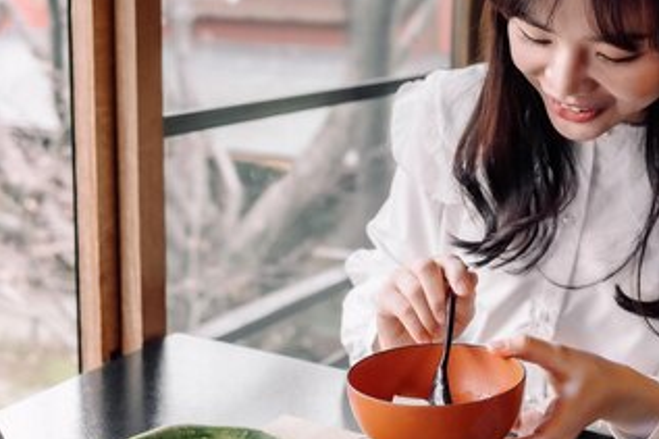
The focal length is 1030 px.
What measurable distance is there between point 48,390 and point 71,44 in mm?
617

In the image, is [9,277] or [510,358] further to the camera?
[9,277]

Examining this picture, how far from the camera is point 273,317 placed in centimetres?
330

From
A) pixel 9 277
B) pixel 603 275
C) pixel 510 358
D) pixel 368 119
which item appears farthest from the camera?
pixel 368 119

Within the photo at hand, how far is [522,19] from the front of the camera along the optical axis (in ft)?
4.14

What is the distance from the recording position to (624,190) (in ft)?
5.03

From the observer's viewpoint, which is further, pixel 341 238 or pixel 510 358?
pixel 341 238

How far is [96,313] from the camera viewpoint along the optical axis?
1842 mm

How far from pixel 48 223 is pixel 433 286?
50.8 inches

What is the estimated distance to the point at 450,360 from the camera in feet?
3.67

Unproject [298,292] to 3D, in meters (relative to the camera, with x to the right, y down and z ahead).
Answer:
(-0.10, 0.24, 3.42)

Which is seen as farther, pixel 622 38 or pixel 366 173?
pixel 366 173

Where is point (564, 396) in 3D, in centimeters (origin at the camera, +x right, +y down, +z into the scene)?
(26, 20, 115)

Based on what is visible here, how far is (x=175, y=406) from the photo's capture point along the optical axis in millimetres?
1432

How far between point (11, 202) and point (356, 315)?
115 centimetres

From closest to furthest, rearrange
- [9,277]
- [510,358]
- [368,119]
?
[510,358] → [9,277] → [368,119]

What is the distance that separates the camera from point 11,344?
2545 millimetres

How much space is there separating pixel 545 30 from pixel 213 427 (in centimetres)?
63

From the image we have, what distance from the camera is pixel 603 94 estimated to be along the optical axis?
1.25m

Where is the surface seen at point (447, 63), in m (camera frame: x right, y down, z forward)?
(0.39, -0.52, 3.37)

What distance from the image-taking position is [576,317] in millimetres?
1560

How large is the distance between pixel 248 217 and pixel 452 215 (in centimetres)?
188

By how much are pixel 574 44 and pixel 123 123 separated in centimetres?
85
